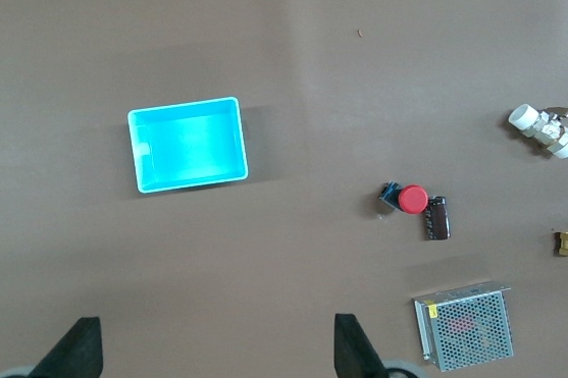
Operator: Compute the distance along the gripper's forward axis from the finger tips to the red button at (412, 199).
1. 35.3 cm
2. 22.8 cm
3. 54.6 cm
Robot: 1
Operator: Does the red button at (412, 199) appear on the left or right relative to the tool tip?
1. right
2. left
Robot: 1
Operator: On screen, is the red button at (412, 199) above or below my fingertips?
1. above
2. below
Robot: 1
